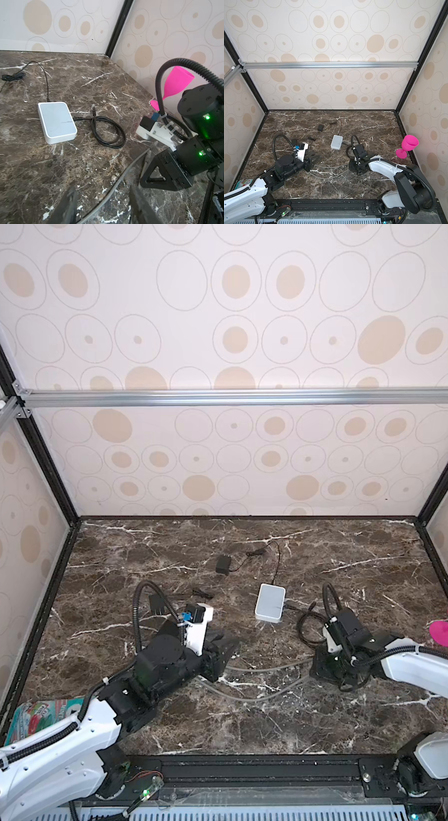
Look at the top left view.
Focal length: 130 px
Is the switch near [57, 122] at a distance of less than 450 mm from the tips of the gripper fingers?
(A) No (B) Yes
(B) Yes
